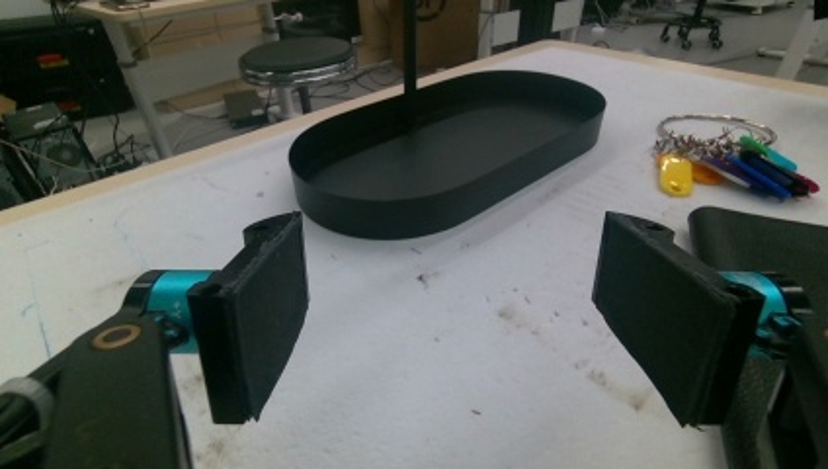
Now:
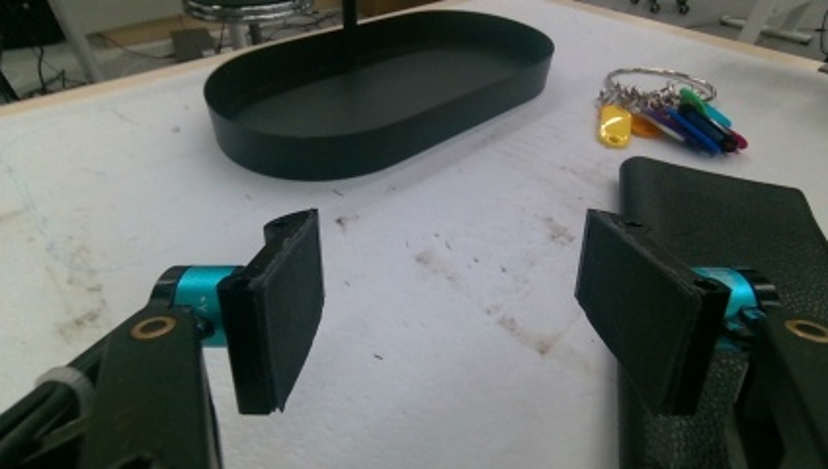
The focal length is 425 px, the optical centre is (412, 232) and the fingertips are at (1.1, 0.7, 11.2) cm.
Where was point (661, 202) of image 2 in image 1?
[735, 251]
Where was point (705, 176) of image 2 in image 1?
[777, 223]
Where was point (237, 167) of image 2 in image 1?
[319, 228]
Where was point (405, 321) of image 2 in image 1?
[497, 376]
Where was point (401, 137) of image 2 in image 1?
[469, 194]
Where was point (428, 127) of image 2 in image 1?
[495, 185]
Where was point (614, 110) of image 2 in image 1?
[672, 159]
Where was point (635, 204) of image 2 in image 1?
[708, 253]
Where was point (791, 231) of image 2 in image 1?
out of view
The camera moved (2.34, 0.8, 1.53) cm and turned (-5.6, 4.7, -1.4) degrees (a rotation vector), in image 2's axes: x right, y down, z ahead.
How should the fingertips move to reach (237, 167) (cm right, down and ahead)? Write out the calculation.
Same point in image 1: (319, 228)
Lens distortion: small
Corrected for the turn = (319, 228) rotated by (5.6, -4.7, 1.4) degrees = (282, 183)
Shift in x = 282 - 237 = 45 px
Pixels from centre = 282 - 412 = -130 px
Depth = (focal length * move right - pixels from centre * move ahead) / shift = (425 * 2.34 - (-130) * 1.53) / 45 = (994.5 - (-198.9)) / 45 = 1193.4 / 45 = 26.5 cm
Right of the camera = (x - centre x) * depth / focal length = (237 - 412) * 26.5 / 425 = -10.9 cm
Down from the camera = (y - centre y) * depth / focal length = (167 - 232) * 26.5 / 425 = -4.1 cm
From the fingertips = (right, down, depth) - fingertips = (-10.9, -4.1, 26.5) - (1.1, 0.7, 11.2) = (-12.0, -4.8, 15.3) cm
Between the fingers? no
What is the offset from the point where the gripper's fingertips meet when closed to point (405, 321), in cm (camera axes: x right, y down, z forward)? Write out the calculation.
Same point in image 1: (497, 376)
Lens distortion: small
Corrected for the turn = (497, 376) rotated by (5.6, -4.7, 1.4) degrees = (457, 331)
Shift in x = 457 - 405 = 52 px
Pixels from centre = 457 - 412 = 45 px
Depth = (focal length * move right - pixels from centre * move ahead) / shift = (425 * 2.34 - 45 * 1.53) / 52 = (994.5 - 68.85) / 52 = 925.65 / 52 = 17.8 cm
Right of the camera = (x - centre x) * depth / focal length = (405 - 412) * 17.8 / 425 = -0.3 cm
Down from the camera = (y - centre y) * depth / focal length = (321 - 232) * 17.8 / 425 = 3.7 cm
From the fingertips = (right, down, depth) - fingertips = (-0.3, 3.7, 17.8) - (1.1, 0.7, 11.2) = (-1.4, 3.0, 6.6) cm
Between the fingers? no
